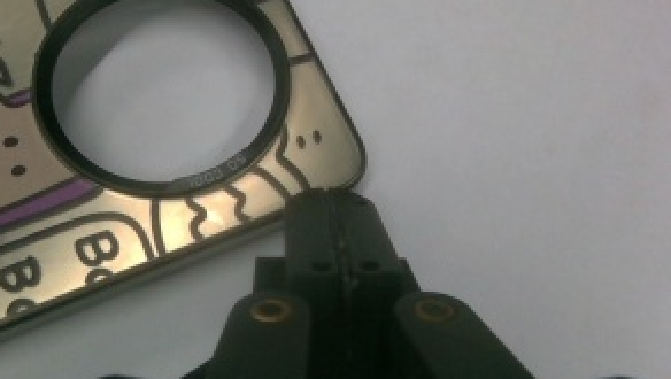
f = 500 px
Input: How much distance separates the camera from the point at (621,44)?
Output: Looking through the camera, the point at (621,44) is about 6.9 inches away.
Input: Depth reading at the point at (594,145)?
Output: The point at (594,145) sits 6.4 inches from the camera.
Input: How far is the point at (196,235) from me, looking through this camera?
Output: The depth of the point at (196,235) is 4.0 inches.
Input: How far is the point at (619,334) from me, looking through this camera?
Output: The distance from the camera to the point at (619,334) is 5.8 inches.
Input: What's the z-distance of the point at (460,263) from the camera?
Output: The z-distance from the camera to the point at (460,263) is 5.7 inches.
Input: Depth reading at the point at (70,102)?
Output: The camera sees the point at (70,102) at a depth of 5.1 inches.
